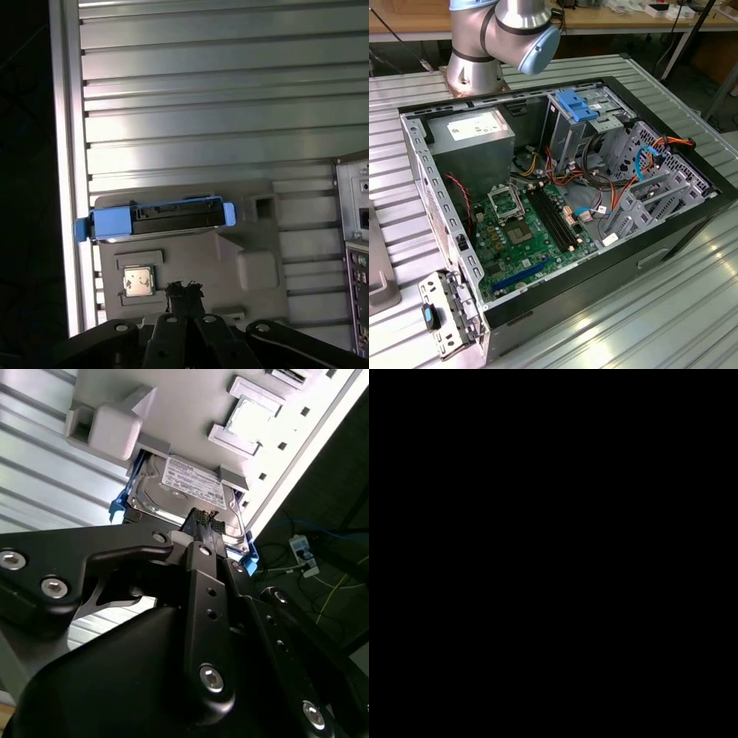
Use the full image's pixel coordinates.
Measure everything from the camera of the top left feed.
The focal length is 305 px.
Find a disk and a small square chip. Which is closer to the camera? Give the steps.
Disk: at (154, 218), depth ~ 21.9 cm
Small square chip: at (138, 280), depth ~ 34.9 cm
Compare the depths: 21.9 < 34.9
Closer to the camera: disk
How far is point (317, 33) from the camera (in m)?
0.380
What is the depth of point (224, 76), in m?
0.378
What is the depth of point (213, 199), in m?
0.226
